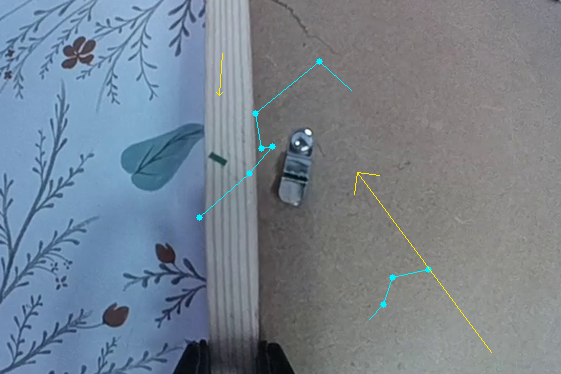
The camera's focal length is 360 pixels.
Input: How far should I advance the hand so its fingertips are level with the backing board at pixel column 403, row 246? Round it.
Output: 0.03 m.
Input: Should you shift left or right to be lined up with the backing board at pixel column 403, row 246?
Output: Right.
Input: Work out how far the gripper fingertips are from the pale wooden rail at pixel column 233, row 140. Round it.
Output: 0.06 m.
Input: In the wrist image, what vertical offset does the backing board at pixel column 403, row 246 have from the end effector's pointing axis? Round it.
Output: Up: 0.02 m.
